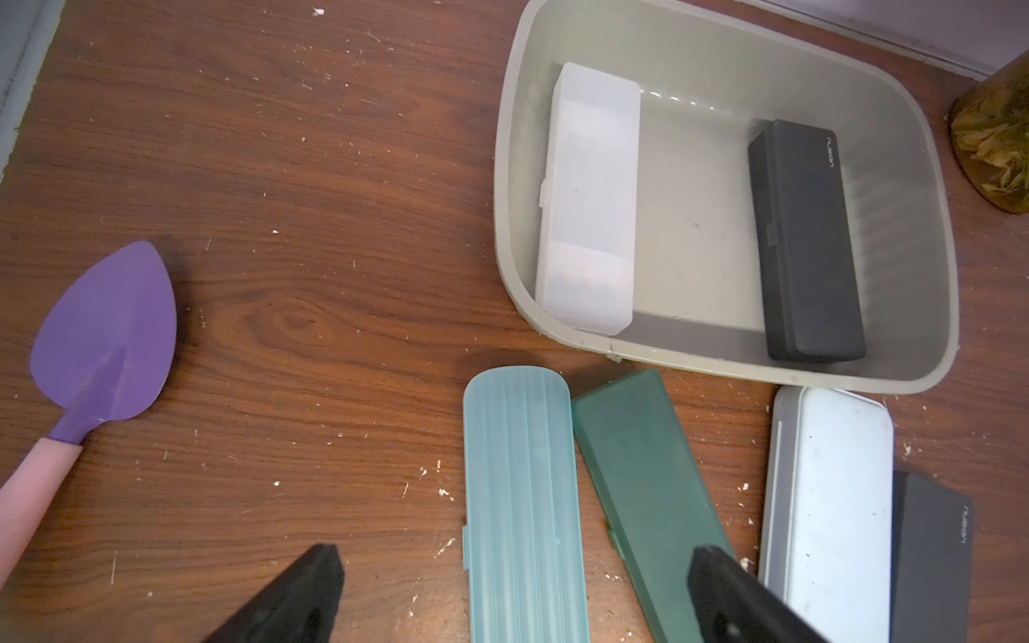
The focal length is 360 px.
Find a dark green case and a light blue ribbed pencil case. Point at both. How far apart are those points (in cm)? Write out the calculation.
Dark green case: pixel (655, 501), depth ≈ 24.7 cm
Light blue ribbed pencil case: pixel (523, 537), depth ≈ 23.3 cm
Offset across the image ≈ 9.2 cm
Depth offset = 24.7 − 23.3 = 1.4 cm
Distance = √(offset across the image² + depth offset²) = √(9.2² + 1.4²) = 9.3 cm
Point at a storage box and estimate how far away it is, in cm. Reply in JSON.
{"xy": [723, 76], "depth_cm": 32.0}
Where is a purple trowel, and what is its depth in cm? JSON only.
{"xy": [105, 340], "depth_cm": 21.8}
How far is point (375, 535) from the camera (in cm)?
23.3
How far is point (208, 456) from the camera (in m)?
0.22
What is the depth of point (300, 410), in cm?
23.7
